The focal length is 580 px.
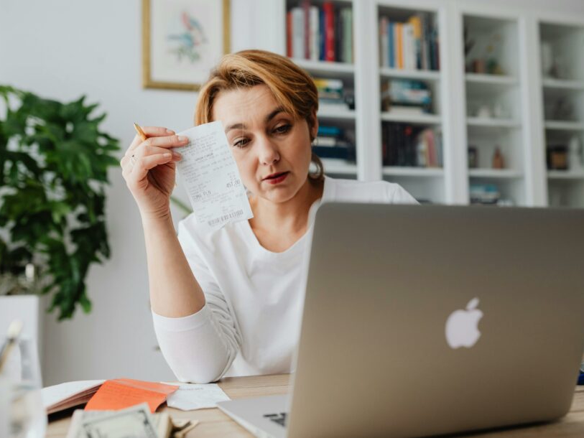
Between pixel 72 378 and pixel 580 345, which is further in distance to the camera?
pixel 72 378

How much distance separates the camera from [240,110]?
128 centimetres

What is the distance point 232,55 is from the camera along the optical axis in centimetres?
132

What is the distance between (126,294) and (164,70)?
1106 mm

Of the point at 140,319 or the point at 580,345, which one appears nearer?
the point at 580,345

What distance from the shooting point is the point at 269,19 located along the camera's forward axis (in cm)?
270

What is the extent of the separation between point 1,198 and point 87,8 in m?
1.04

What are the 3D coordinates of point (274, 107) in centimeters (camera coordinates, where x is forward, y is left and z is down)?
(129, 4, -25)

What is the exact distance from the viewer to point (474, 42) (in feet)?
10.1

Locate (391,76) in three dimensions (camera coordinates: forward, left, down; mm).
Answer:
(2824, -488, -701)

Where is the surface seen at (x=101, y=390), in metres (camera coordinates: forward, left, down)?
(0.84, 0.28, 0.25)

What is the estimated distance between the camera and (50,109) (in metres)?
2.39

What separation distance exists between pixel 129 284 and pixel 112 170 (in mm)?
546

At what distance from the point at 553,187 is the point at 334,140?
53.2 inches

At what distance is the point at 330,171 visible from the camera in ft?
8.92

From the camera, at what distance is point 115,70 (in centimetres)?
277

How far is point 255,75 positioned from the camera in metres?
1.29

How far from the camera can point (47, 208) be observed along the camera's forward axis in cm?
231

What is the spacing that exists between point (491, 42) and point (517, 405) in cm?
284

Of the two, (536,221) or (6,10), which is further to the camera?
(6,10)

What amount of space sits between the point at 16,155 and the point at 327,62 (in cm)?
142
